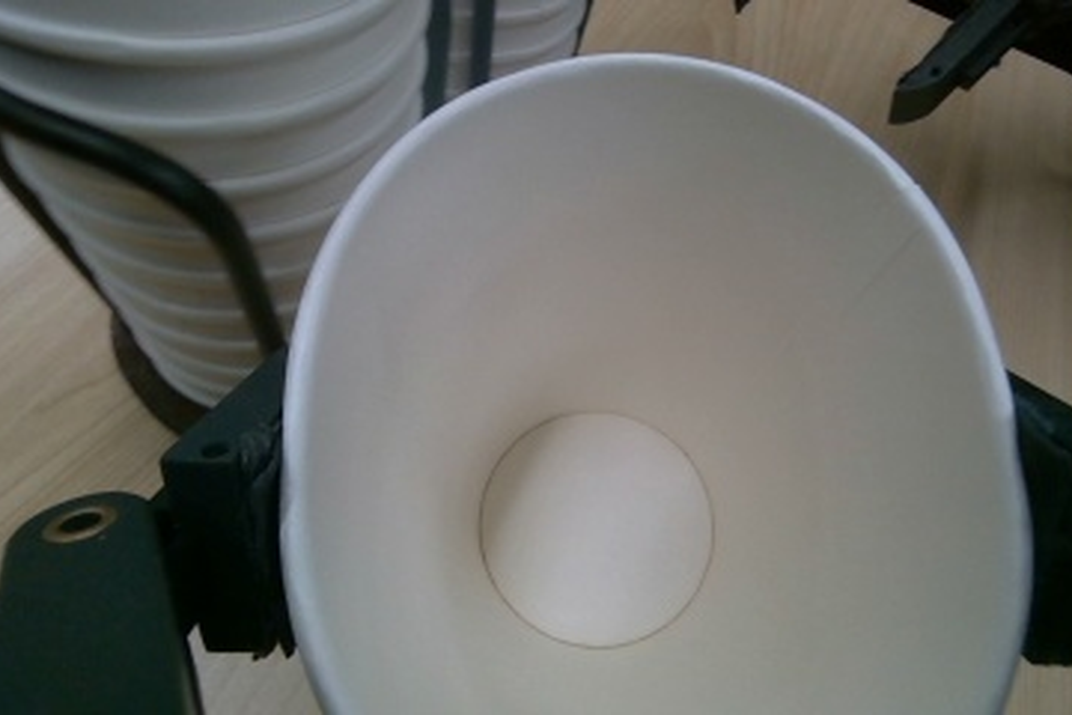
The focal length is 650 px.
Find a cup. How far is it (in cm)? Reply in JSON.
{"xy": [635, 433], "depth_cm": 16.3}
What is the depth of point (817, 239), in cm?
9.4
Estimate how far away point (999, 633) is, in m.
0.068
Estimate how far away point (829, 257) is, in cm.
9.3
